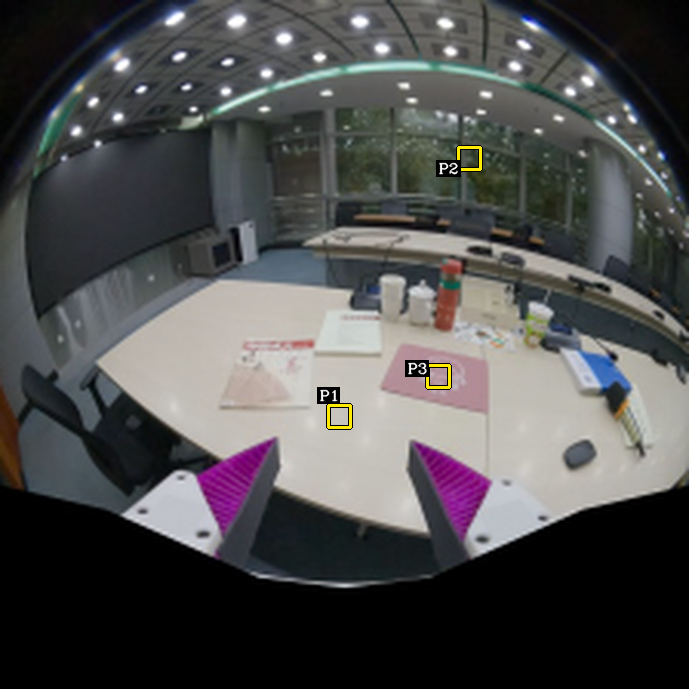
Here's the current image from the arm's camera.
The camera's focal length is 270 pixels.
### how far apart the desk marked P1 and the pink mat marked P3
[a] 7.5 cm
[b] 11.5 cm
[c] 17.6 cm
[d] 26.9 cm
[d]

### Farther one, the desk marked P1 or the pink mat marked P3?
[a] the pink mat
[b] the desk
[a]

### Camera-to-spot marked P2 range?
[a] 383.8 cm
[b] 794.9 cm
[a]

